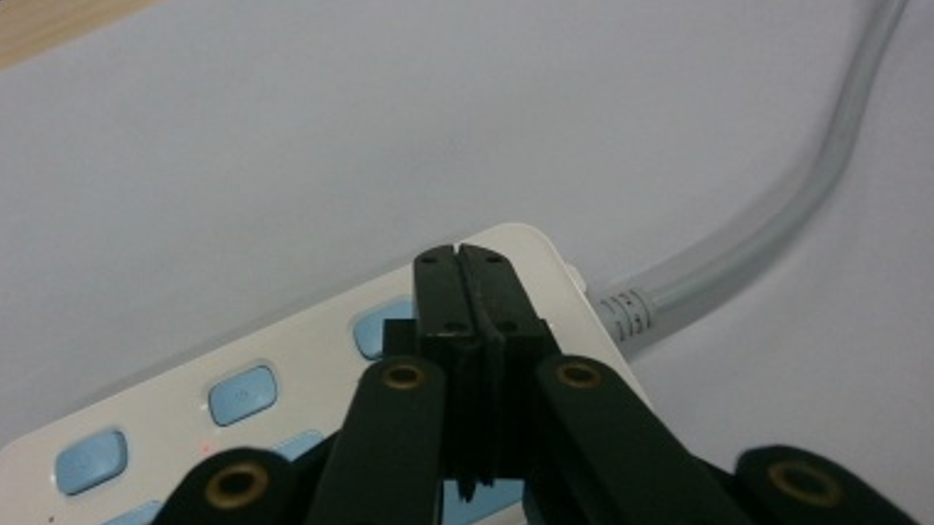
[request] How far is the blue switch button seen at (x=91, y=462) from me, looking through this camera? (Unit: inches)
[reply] 5.3 inches
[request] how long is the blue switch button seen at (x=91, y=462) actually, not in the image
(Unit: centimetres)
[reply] 1.9 centimetres
